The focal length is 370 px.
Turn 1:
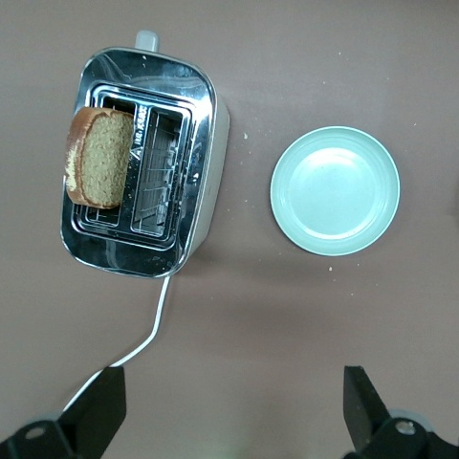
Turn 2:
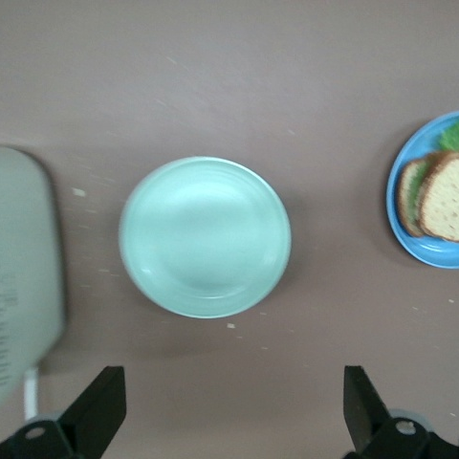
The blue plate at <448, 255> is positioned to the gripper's right.
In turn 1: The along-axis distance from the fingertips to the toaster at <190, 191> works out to 26 centimeters.
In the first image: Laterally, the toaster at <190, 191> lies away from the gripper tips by 7 centimeters to the left.
